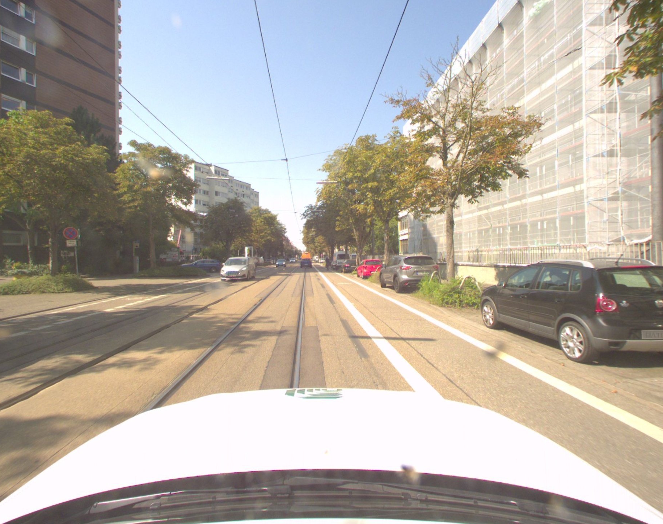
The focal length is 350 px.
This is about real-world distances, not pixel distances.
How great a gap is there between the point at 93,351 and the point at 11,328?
13.7 feet

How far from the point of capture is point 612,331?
5.10m

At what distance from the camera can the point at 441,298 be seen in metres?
10.9

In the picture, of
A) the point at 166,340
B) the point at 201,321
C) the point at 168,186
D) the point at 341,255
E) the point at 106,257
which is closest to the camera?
the point at 166,340

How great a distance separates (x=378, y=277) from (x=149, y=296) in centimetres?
1247

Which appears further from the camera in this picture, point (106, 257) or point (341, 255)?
point (341, 255)

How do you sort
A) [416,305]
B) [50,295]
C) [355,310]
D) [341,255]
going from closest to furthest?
1. [355,310]
2. [416,305]
3. [50,295]
4. [341,255]

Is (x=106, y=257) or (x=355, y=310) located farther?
(x=106, y=257)

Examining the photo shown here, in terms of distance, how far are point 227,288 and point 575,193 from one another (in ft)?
75.9

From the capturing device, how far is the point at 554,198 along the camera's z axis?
26.3 meters

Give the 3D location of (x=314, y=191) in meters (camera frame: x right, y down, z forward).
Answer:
(-1.59, -5.95, 29.99)

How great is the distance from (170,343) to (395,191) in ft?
63.1

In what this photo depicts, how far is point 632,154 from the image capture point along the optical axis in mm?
14931

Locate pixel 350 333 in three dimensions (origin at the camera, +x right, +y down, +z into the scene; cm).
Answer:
(34, 139, 699)

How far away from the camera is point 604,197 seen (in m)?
16.1

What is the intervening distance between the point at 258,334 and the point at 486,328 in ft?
16.1

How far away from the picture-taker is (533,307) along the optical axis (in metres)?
6.48

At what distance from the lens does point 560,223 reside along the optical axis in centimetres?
2336

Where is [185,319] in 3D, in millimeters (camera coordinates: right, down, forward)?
(-3638, 1408, 8480)

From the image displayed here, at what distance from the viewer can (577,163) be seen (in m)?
21.8

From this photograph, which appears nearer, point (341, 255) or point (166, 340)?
point (166, 340)

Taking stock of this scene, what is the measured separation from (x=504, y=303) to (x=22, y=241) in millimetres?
36242

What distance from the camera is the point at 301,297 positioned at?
13347 mm
